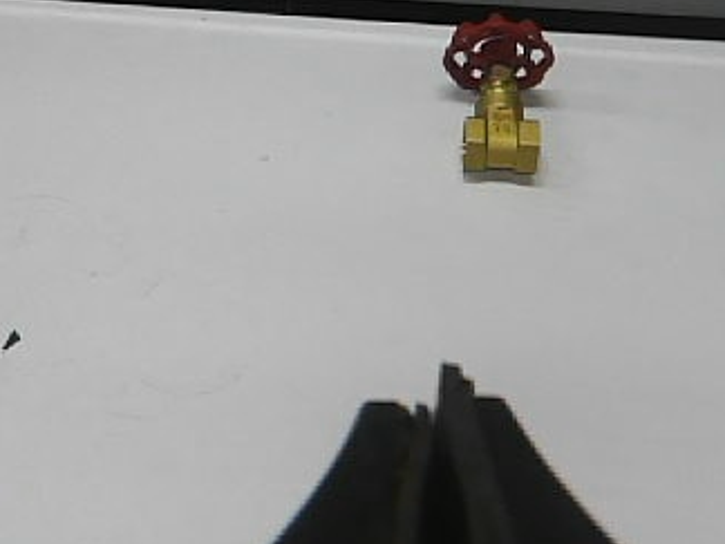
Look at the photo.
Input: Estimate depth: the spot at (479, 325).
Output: Somewhere near 17.0 in.
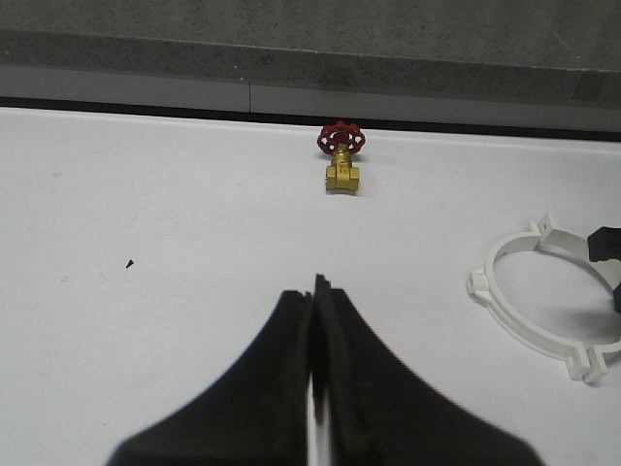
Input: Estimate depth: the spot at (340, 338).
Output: Somewhere near 3.8 in.
